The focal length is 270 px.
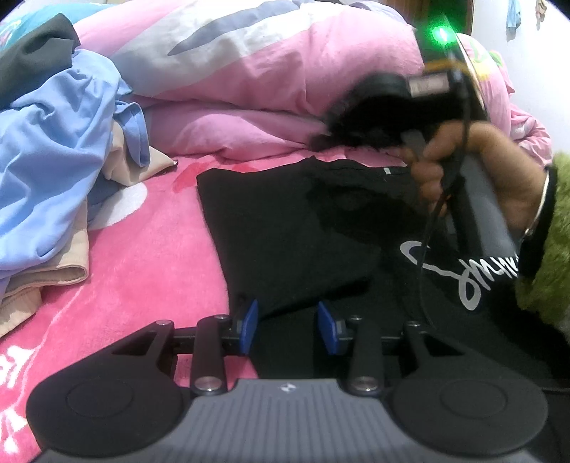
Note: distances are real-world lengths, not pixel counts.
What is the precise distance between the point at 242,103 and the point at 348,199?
20.1cm

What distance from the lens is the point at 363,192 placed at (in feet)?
0.948

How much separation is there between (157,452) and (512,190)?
22.1cm

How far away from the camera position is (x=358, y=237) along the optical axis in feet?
0.729

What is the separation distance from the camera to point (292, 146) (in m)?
0.368

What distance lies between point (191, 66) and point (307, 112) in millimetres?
176

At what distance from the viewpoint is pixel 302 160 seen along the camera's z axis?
1.140ft

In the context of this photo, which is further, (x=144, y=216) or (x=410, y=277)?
(x=144, y=216)

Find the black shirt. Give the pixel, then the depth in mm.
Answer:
(285, 228), 218 mm

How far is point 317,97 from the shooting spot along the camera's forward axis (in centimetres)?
32.9

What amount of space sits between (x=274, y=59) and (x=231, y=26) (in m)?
0.076

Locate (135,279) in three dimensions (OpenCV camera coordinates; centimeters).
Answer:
(-10.4, 2.1, 16.4)

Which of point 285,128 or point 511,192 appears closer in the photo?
point 511,192

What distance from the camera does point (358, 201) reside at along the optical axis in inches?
10.71

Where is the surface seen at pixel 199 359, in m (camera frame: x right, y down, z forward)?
(-0.026, 0.034, 0.074)

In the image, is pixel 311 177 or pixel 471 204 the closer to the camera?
pixel 471 204

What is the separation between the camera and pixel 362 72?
0.297m

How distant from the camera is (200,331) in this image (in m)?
0.094
